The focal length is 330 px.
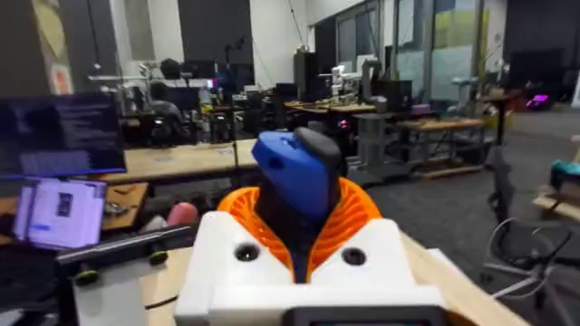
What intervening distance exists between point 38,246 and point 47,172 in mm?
705

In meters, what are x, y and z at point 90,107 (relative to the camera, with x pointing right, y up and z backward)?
(-0.887, 0.222, -1.441)

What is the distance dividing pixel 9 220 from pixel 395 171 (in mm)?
3674

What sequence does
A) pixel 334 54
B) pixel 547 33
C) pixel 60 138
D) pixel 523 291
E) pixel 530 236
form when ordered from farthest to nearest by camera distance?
1. pixel 334 54
2. pixel 547 33
3. pixel 530 236
4. pixel 523 291
5. pixel 60 138

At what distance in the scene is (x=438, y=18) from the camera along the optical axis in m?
5.348

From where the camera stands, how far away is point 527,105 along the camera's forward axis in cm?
540.1

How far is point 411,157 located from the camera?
14.719 ft

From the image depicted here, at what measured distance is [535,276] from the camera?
1.815m

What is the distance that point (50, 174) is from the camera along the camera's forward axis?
151.4cm

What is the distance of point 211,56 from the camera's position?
579.1 centimetres

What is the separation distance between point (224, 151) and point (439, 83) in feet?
13.583

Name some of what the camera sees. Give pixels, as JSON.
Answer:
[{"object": "blue screwdriver", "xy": [292, 167]}]

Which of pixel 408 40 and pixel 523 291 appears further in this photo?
pixel 408 40

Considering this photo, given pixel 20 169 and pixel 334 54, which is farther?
pixel 334 54

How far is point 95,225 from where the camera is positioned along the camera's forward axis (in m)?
0.924

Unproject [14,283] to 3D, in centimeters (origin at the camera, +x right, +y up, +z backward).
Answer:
(-68.4, -30.8, -80.9)

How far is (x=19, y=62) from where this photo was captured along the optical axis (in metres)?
2.422

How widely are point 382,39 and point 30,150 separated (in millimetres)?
5507
